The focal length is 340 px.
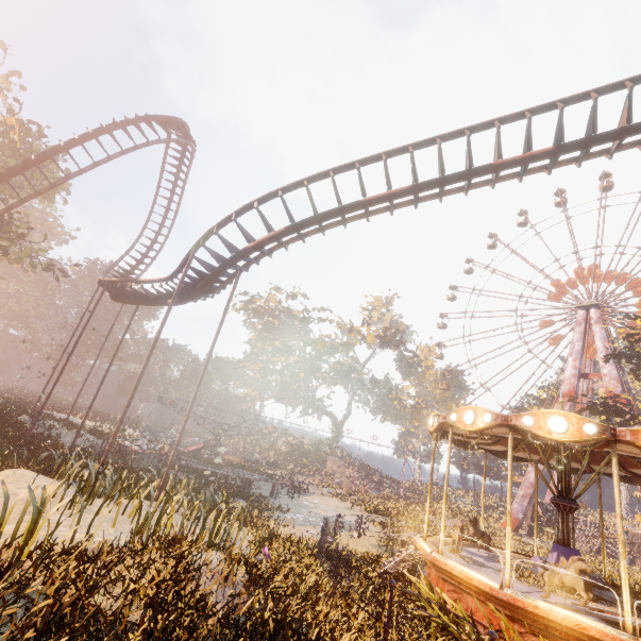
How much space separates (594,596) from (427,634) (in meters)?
4.74

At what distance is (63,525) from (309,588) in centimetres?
563

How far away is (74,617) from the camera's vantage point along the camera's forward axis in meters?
3.92

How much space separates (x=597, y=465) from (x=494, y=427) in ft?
19.1

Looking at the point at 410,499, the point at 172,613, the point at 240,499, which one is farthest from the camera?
the point at 410,499

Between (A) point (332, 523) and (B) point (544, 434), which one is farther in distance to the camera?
(A) point (332, 523)

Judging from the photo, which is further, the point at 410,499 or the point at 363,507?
the point at 410,499

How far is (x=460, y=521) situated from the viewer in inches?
384

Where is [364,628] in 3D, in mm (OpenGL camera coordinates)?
(944, -6702, -7487)

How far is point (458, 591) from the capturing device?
27.2 feet

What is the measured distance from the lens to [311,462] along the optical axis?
164 ft

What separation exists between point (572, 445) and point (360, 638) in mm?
8911

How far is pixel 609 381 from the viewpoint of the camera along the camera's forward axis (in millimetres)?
36680

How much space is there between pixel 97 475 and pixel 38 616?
5.72 meters

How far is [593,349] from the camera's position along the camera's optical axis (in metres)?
41.0

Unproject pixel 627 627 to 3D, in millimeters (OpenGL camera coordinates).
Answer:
(5489, -5487, -6176)

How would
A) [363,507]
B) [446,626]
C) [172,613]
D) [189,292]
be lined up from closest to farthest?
[172,613]
[446,626]
[189,292]
[363,507]

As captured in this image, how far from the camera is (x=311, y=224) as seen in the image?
1213 cm

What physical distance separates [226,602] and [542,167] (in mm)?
15051

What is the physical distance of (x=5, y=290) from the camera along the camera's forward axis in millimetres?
62631

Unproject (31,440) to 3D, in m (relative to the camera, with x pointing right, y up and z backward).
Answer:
(-15.32, -6.35, -18.01)

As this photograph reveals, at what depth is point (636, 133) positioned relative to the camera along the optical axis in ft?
33.5
